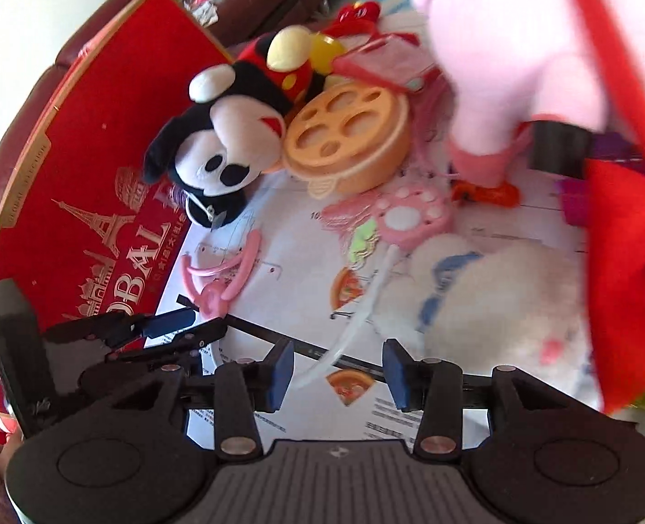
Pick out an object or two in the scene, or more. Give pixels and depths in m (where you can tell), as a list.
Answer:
- whole red printed gift box (98, 180): 0.279 m
- white fluffy plush (503, 312)

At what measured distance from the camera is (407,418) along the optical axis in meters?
0.18

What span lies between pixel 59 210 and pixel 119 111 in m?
0.11

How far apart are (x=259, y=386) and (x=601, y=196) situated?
11.4 cm

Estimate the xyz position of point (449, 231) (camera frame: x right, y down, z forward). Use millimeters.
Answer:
(85, -21, 216)

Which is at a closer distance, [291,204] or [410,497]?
[410,497]

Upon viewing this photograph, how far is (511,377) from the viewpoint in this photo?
7.8cm

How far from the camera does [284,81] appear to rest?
0.859 feet

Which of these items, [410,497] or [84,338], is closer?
[410,497]

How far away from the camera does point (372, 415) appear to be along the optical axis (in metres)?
0.20

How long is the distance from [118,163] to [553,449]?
1.242 feet

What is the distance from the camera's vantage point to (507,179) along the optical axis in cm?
20.6

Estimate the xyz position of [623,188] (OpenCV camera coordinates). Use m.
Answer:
(0.079, -0.020, 0.062)

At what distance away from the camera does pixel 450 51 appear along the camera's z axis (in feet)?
0.39

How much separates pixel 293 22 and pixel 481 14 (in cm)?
145.7

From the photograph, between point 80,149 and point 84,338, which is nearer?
point 84,338

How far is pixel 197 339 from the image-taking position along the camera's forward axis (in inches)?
9.51

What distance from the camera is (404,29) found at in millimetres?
324
